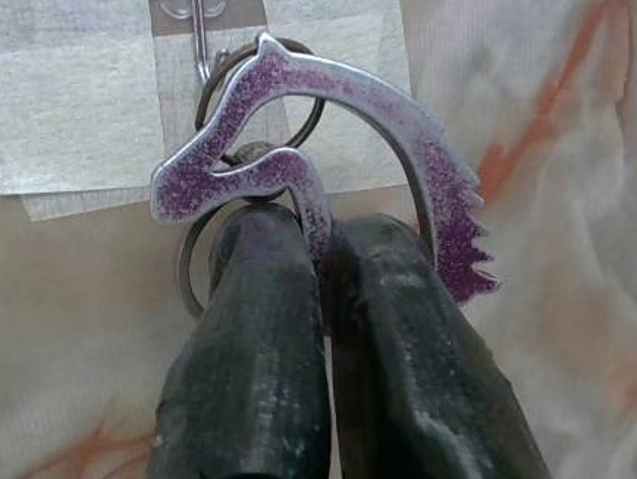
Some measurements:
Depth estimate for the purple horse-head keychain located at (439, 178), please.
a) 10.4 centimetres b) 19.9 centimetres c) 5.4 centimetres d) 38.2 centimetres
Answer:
a
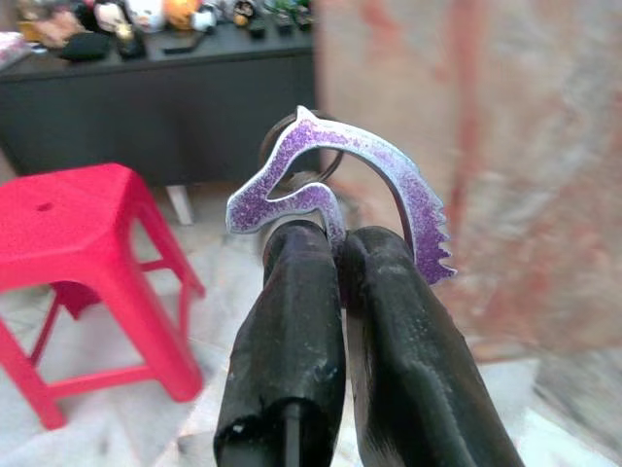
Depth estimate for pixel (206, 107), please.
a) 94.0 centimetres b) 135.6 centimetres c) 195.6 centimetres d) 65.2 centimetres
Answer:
a
